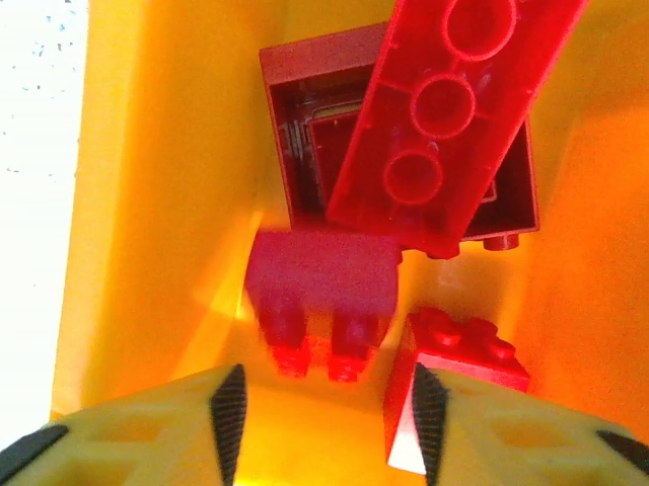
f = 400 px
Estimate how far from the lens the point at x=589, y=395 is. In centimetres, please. ~10 cm.
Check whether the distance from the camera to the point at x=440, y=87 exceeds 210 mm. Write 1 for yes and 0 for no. 0
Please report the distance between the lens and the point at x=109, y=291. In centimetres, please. ~7 cm.
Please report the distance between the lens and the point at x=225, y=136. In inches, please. ~4 in.
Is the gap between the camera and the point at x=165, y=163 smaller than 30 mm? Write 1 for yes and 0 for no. 0
